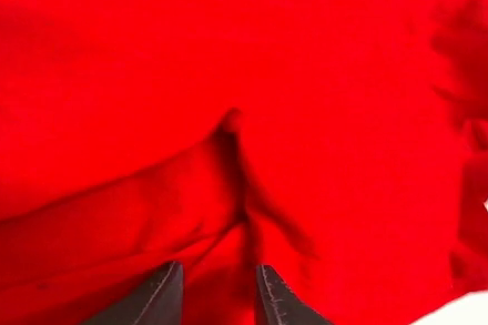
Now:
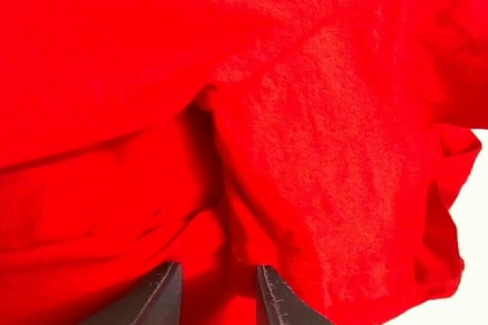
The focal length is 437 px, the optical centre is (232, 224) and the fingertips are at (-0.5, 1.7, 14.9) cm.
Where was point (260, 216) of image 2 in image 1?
[283, 227]
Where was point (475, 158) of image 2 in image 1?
out of view
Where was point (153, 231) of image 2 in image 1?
[188, 246]
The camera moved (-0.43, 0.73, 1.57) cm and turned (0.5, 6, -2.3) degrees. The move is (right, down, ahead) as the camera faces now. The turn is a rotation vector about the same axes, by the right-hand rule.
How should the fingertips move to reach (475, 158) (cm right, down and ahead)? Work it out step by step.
Match in image 1: out of view, so can't triangulate
Estimated depth ≈ 28.9 cm
Right of the camera ≈ 16.3 cm
Down from the camera ≈ -4.5 cm
Offset = (right, down, depth) − fingertips = (16.3, -4.5, 28.9) − (-0.5, 1.7, 14.9) = (16.8, -6.2, 14.0) cm
Between the fingers? no
